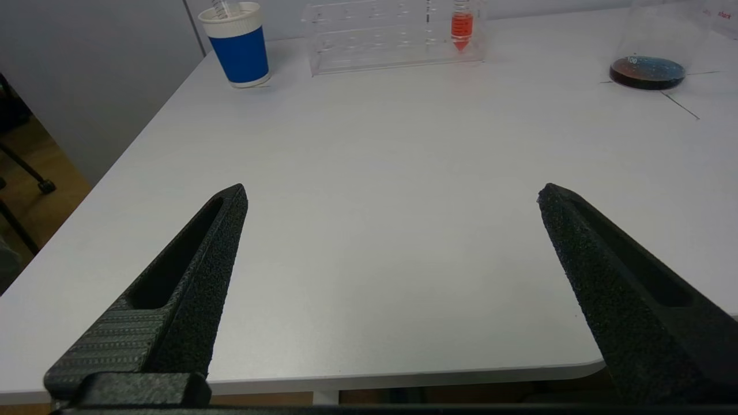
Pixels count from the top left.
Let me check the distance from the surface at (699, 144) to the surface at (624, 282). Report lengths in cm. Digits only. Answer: 35.8
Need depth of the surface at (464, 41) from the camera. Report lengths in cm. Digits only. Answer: 50.3
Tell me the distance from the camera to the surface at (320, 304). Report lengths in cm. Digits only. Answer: 24.4
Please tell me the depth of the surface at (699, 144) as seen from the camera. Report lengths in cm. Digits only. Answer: 33.1
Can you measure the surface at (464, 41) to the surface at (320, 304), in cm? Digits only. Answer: 42.0
